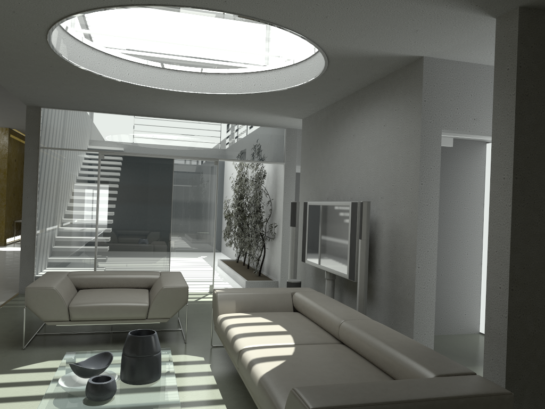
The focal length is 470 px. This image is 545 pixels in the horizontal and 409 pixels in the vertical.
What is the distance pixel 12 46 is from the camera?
413 cm

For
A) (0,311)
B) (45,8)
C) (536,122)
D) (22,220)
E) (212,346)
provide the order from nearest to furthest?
(536,122)
(45,8)
(212,346)
(0,311)
(22,220)

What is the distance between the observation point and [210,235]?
7447 mm

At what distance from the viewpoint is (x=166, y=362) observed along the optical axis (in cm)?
352

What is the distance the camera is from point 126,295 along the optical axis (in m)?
4.82

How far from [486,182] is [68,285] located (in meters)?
4.21

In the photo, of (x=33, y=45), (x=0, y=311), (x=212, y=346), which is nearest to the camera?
(x=33, y=45)

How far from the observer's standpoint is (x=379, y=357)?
9.33ft

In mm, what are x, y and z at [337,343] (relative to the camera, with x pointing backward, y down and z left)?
(-3462, 1021, -478)

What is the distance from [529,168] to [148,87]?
4.00 meters

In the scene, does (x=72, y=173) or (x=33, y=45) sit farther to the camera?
(x=72, y=173)

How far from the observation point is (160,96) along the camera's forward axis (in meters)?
5.83

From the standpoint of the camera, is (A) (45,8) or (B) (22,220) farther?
(B) (22,220)

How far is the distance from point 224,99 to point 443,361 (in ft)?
14.0

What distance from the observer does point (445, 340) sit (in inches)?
167

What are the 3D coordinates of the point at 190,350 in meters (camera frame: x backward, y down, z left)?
(-4.46, 1.38, 0.78)

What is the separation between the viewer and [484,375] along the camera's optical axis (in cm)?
313

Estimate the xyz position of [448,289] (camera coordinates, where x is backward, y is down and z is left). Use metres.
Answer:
(-4.24, 0.77, -1.58)

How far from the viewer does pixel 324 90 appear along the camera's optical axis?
17.2ft

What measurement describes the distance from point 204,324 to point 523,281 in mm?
3557

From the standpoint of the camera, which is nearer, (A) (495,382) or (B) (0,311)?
(A) (495,382)

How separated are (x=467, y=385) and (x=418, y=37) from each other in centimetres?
248

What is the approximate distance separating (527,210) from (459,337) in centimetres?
174
